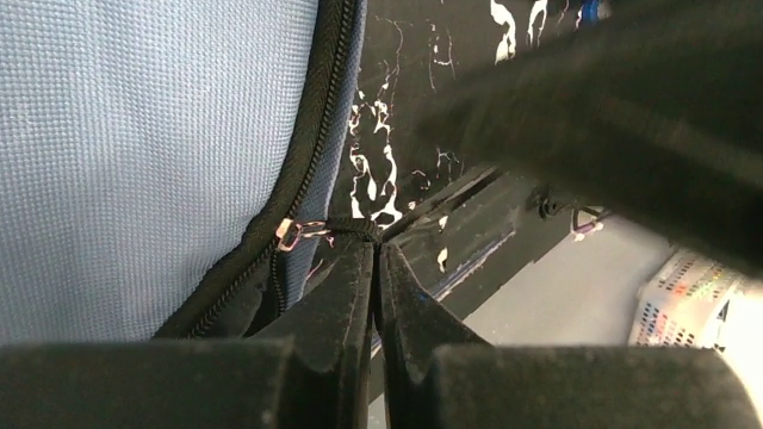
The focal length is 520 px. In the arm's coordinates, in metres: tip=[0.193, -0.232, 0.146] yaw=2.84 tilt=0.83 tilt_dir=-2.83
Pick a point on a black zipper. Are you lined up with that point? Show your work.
Black zipper: pixel (190, 322)
Spot straight below the gripper: (192, 138)
Offset right in the image ≈ -0.018 m
Offset up in the image ≈ -0.094 m
Image right, in the arm's axes = (cos(yaw), sin(yaw)) = (cos(2.84), sin(2.84)) = (-0.955, 0.297)
Image up, in the arm's axes = (-sin(yaw), cos(yaw)) = (-0.297, -0.955)
Move = offset right × image right + offset up × image up = -0.018 × (-0.955, 0.297) + (-0.094) × (-0.297, -0.955) = (0.045, 0.084) m
New position = tip + move = (0.193, -0.232) + (0.045, 0.084) = (0.238, -0.148) m
Length of the move = √(0.045² + 0.084²) = 0.095 m
Lined up (within 0.02 m)? 0.095 ≥ 0.02, so no
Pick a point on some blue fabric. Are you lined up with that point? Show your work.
Blue fabric: pixel (103, 18)
Spot straight below the gripper: (192, 138)
Offset right in the image ≈ -0.028 m
Offset up in the image ≈ 0.055 m
Image right, in the arm's axes = (cos(yaw), sin(yaw)) = (cos(2.84), sin(2.84)) = (-0.955, 0.297)
Image up, in the arm's axes = (-sin(yaw), cos(yaw)) = (-0.297, -0.955)
Move = offset right × image right + offset up × image up = -0.028 × (-0.955, 0.297) + 0.055 × (-0.297, -0.955) = (0.010, -0.061) m
New position = tip + move = (0.193, -0.232) + (0.010, -0.061) = (0.203, -0.293) m
Length of the move = √(0.010² + (-0.061)²) = 0.062 m
Lined up (within 0.02 m)? 0.062 ≥ 0.02, so no
